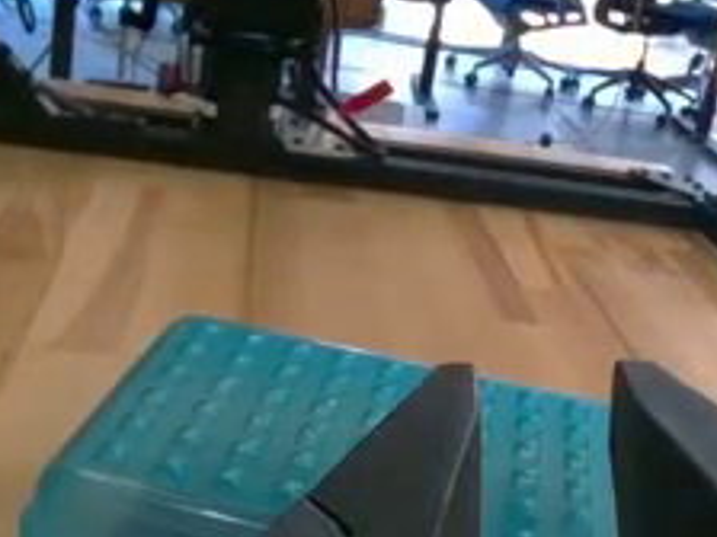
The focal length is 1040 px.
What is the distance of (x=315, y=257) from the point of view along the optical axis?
0.622m

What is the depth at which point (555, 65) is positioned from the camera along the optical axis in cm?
410.6

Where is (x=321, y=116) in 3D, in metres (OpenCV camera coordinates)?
(-0.025, -0.110, 0.761)

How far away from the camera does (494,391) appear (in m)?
0.361

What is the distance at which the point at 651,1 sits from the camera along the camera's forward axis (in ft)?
13.043

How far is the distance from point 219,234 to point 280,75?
5.95 inches

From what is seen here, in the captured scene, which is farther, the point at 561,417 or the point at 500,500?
the point at 561,417

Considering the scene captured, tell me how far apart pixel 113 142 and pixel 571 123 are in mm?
3289

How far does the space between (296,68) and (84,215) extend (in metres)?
0.203

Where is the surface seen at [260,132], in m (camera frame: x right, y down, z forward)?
(-0.066, -0.095, 0.733)

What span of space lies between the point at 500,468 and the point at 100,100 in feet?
1.725

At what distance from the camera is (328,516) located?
72mm

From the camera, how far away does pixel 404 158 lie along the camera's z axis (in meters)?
0.781

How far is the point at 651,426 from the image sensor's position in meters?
0.089

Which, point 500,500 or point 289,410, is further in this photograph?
point 289,410

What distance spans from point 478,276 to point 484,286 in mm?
16

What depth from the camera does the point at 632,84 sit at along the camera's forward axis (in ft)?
13.499

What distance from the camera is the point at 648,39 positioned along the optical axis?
161.07 inches

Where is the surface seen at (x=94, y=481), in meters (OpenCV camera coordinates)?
(-0.070, 0.057, 0.289)

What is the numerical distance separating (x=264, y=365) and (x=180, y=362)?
1.10 inches
